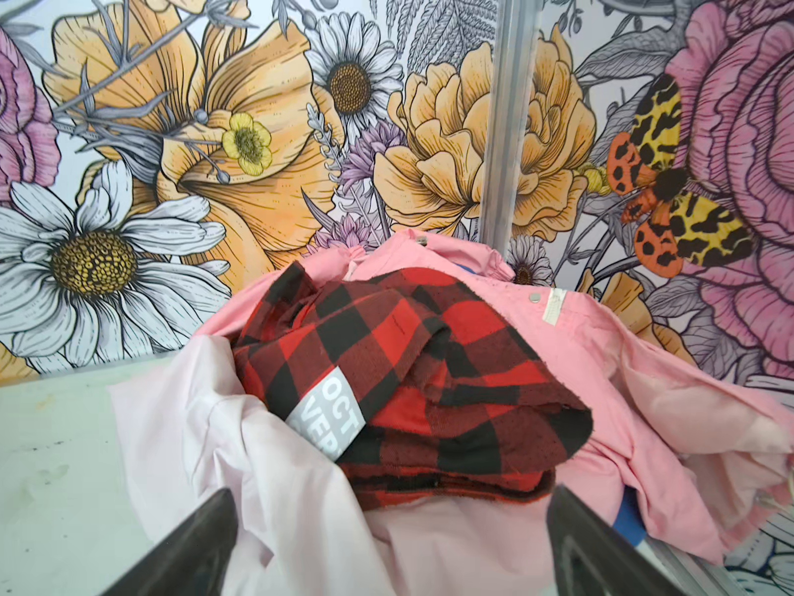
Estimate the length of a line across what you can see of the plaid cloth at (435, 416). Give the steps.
Physical size ≈ 28.2 cm
Endpoints: (288, 268), (522, 503)
Apparent size = sqrt((522 - 288)^2 + (503 - 268)^2) = 332 px
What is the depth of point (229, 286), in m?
0.495
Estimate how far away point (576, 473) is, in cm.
24.6
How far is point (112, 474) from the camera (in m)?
0.329
